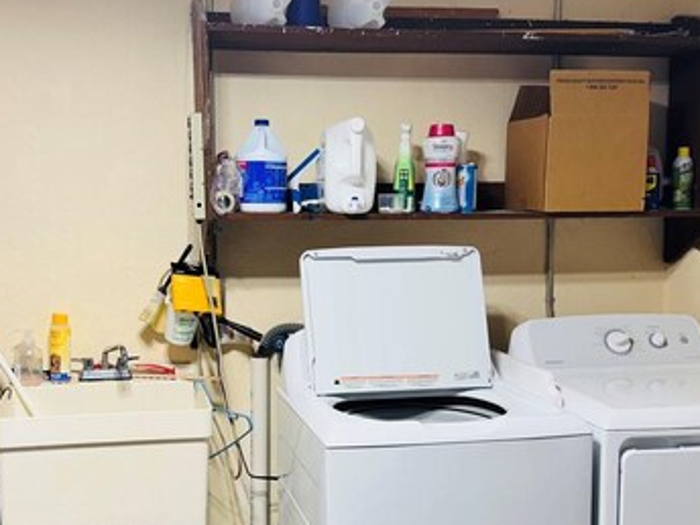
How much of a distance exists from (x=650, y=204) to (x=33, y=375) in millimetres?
1839

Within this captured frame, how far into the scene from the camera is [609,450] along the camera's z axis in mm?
1999

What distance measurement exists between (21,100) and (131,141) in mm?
320

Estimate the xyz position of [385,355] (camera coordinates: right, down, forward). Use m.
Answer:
(0.09, 0.24, 2.28)

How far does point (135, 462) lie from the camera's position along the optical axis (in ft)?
6.85

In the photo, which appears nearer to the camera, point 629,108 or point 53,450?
point 53,450

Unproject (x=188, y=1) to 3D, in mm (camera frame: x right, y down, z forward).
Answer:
(-460, -739, 2478)

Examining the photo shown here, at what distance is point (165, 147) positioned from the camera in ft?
8.18

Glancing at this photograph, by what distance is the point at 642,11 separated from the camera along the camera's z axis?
280cm

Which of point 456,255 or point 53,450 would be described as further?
point 456,255

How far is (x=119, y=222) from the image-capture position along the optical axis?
8.11 ft

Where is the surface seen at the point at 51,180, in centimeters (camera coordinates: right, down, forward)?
(-84, -23, 242)

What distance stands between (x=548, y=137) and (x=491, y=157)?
0.31 meters

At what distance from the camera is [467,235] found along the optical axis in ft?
8.92

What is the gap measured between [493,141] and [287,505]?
124cm

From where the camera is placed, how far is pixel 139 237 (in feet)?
8.17

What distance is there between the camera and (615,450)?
2003mm

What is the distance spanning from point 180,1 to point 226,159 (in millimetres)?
504

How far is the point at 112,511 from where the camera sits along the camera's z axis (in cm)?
208

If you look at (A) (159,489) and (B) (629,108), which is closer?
(A) (159,489)

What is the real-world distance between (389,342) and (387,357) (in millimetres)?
38
